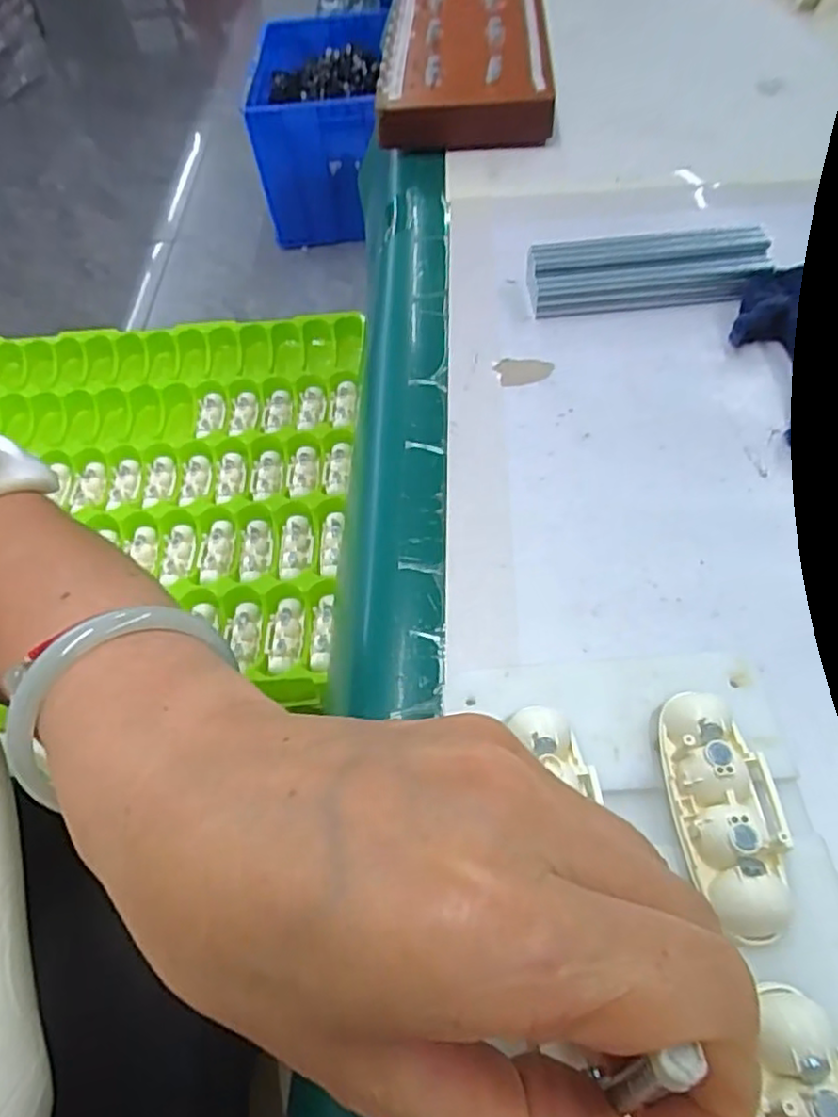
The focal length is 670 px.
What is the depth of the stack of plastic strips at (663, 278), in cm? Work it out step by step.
Opposite edges: (526, 283), (772, 260)
True span ~ 12.6 cm
Span in the image = sqrt((772 - 526)**2 + (283 - 260)**2) = 247 px
Distance from the camera = focal length * true span / span in the image = 670 * 12.6 / 247 = 34.2 cm
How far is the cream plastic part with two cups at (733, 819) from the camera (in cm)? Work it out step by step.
Opposite edges: (689, 691), (768, 945)
True span ~ 7.0 cm
Span in the image = sqrt((768 - 689)**2 + (945 - 691)**2) = 266 px
Distance from the camera = focal length * true span / span in the image = 670 * 7.0 / 266 = 17.6 cm
